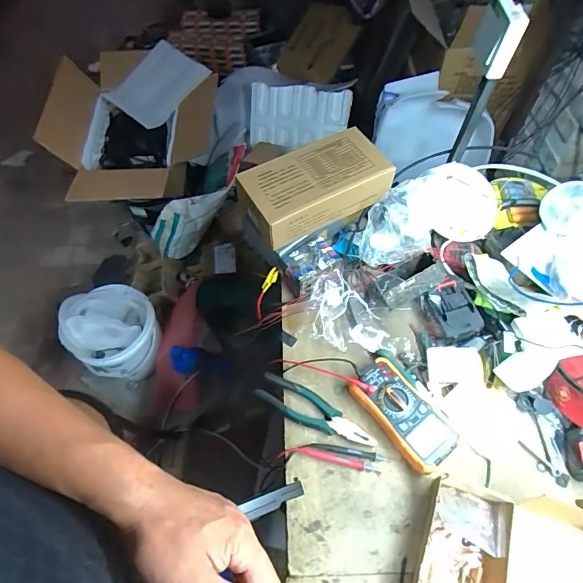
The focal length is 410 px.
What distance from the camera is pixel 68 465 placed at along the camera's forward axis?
302 millimetres

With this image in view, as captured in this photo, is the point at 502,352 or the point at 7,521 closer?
the point at 7,521

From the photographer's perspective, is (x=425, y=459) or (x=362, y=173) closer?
(x=425, y=459)

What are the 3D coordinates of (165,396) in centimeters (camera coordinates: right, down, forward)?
(-42.8, 35.8, 140.7)

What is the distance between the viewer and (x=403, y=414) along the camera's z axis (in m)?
0.63

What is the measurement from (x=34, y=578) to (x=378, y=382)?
0.51 metres

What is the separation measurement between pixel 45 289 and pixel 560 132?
5.932 ft

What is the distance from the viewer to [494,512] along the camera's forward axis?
22.79 inches

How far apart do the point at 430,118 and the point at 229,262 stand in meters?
0.80

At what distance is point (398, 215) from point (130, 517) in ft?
2.00

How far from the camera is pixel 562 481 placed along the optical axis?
2.042ft

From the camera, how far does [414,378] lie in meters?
0.69

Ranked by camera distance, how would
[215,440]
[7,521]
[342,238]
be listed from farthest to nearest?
[215,440] → [342,238] → [7,521]

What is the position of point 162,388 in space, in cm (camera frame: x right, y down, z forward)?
(-44.0, 33.1, 141.2)

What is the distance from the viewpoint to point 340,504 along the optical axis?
610mm

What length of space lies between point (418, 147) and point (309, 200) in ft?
2.46

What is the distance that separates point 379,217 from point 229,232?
36.71 inches

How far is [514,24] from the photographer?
577 millimetres

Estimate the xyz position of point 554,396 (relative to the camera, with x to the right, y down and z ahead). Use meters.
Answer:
(0.421, 0.169, 0.663)

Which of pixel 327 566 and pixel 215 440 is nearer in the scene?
pixel 327 566

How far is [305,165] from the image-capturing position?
2.424 feet

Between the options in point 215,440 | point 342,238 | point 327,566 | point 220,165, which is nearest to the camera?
point 327,566

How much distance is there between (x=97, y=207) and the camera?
5.607ft
